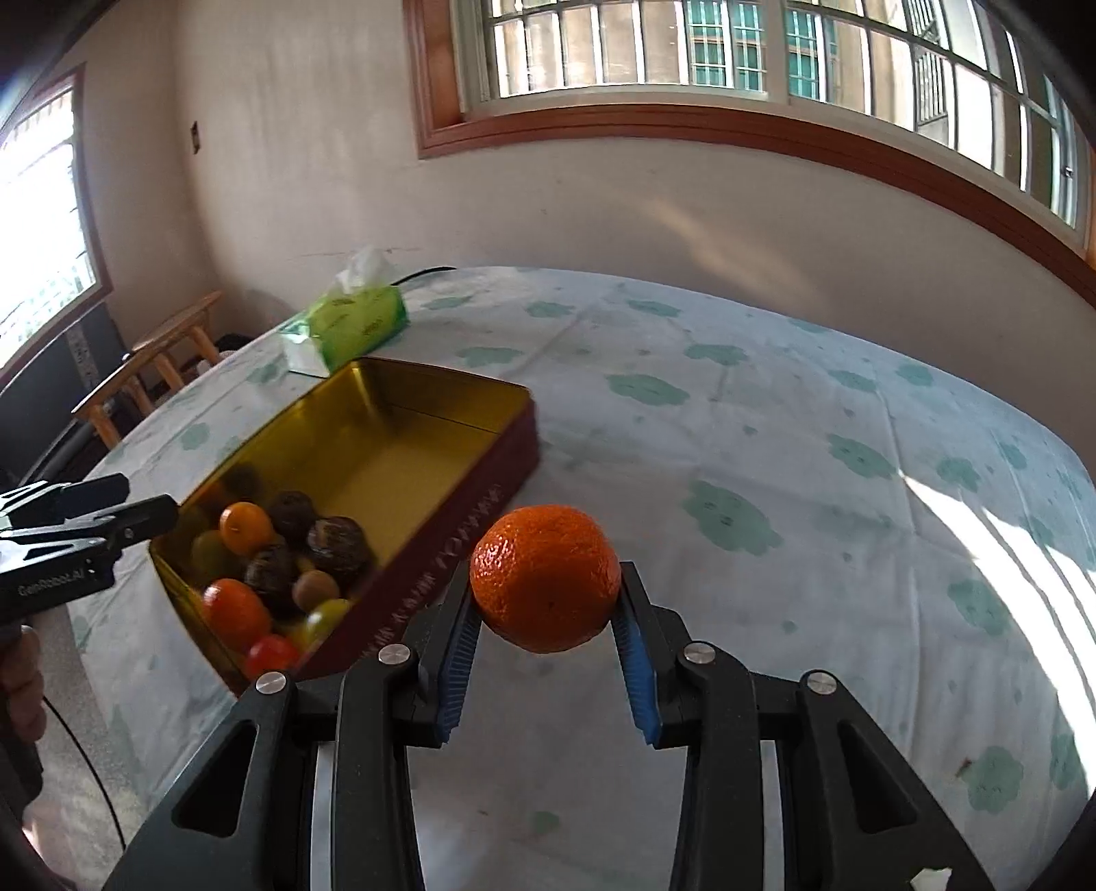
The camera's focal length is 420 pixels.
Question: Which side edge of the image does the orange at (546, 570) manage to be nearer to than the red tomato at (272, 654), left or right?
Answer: right

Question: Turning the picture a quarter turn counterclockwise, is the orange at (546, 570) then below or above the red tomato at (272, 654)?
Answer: above

